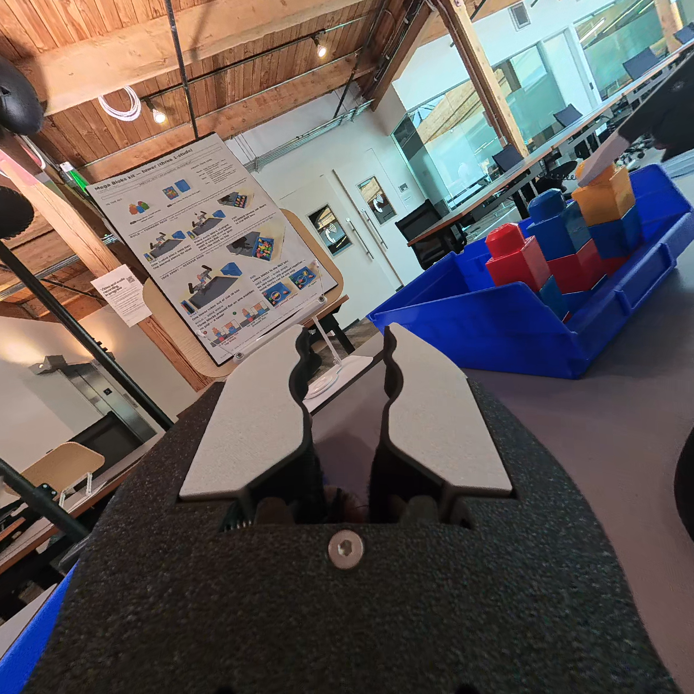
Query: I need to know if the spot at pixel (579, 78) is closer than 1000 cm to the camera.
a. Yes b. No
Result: a
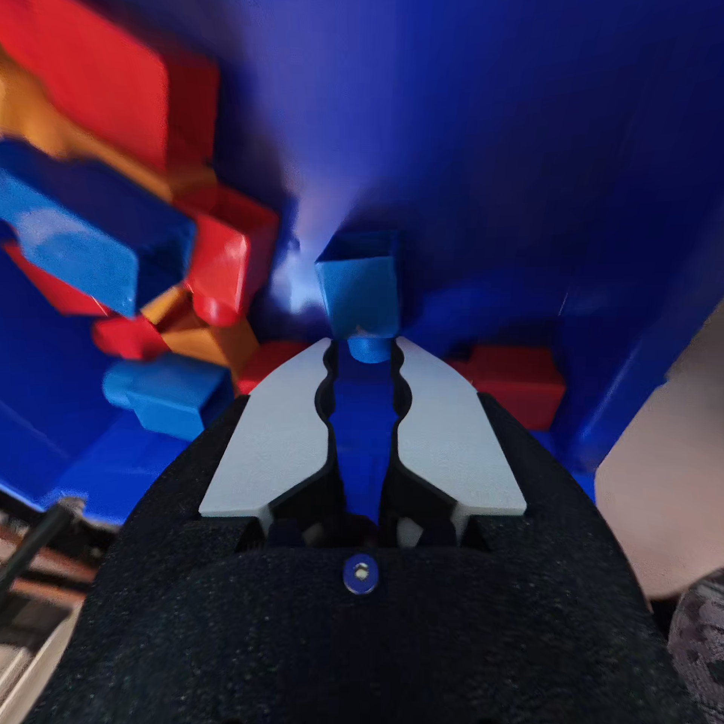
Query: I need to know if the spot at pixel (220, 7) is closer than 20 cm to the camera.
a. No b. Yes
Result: b
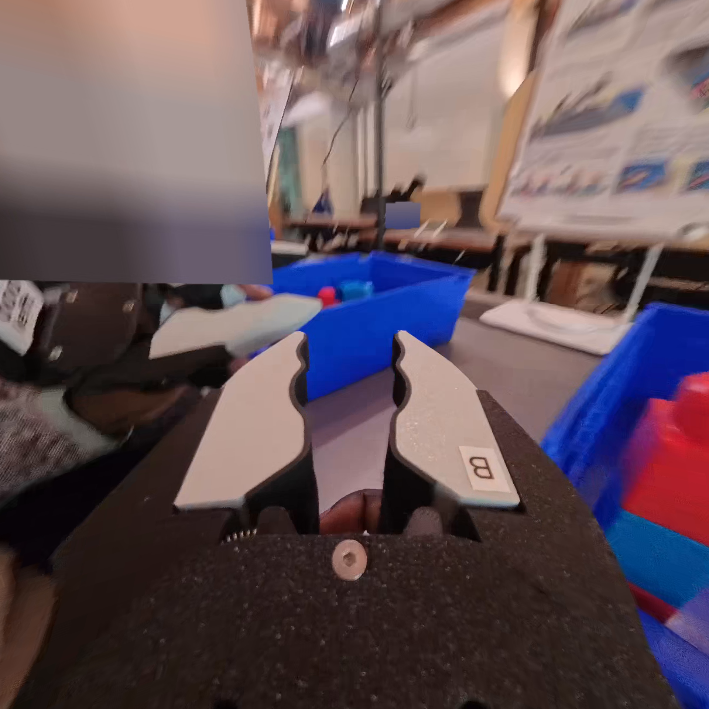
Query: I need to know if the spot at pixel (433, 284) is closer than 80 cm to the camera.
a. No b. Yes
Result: b
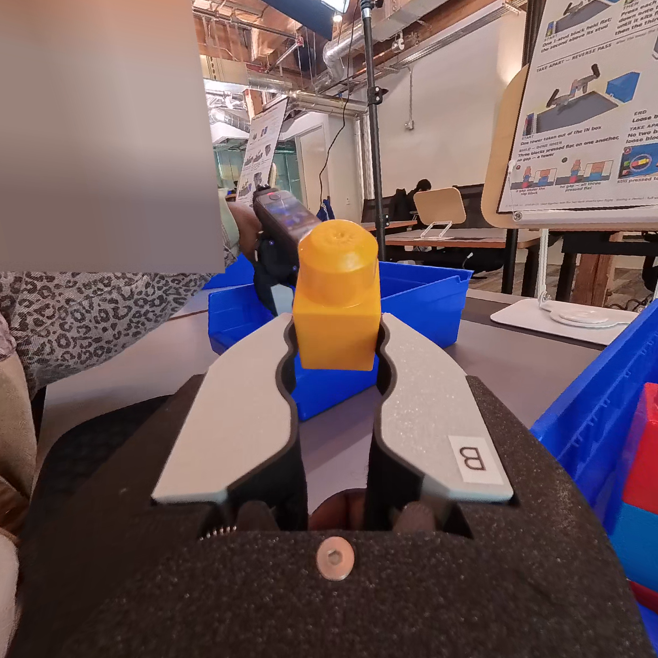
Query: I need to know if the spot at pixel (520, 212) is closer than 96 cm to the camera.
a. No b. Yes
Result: b
